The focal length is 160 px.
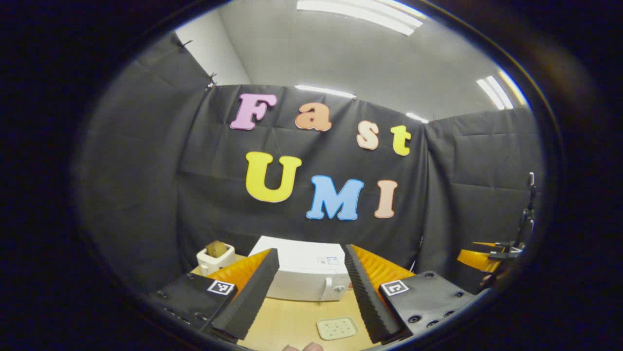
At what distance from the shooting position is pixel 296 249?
0.680 m

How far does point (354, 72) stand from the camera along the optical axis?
188.8 cm

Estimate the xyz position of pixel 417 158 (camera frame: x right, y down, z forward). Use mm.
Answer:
(941, -204, 1161)

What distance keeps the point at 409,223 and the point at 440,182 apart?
46.6cm

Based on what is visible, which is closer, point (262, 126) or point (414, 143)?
point (262, 126)

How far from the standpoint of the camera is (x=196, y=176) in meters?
0.831

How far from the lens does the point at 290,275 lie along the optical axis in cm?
48.9

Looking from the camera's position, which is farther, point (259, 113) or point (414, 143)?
point (414, 143)

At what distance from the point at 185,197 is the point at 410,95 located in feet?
11.246

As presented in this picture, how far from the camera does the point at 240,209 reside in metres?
0.903

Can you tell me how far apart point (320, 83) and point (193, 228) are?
2959mm

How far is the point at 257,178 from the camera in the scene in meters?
0.958

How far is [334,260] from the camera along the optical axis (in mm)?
603

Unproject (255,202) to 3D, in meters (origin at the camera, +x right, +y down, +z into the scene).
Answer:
(-0.371, 0.174, 0.939)

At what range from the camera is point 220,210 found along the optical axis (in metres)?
0.866

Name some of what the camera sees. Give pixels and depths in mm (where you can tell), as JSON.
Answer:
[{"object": "wooden counter", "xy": [292, 321]}, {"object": "white toaster", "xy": [214, 257], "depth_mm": 549}, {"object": "small pale plate", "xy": [337, 328]}, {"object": "white microwave", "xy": [306, 282], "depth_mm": 494}]

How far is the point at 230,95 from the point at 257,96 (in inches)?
9.23
